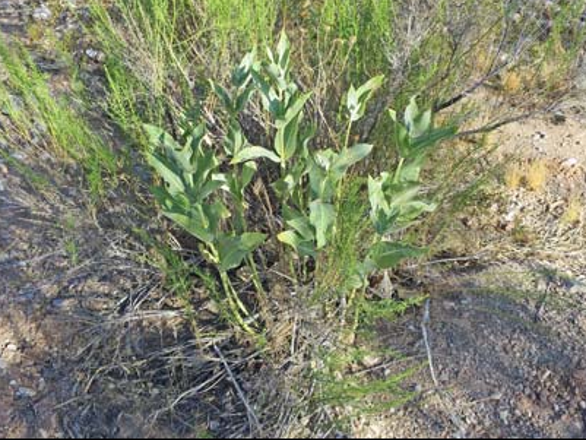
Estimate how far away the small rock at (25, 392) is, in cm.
215.4
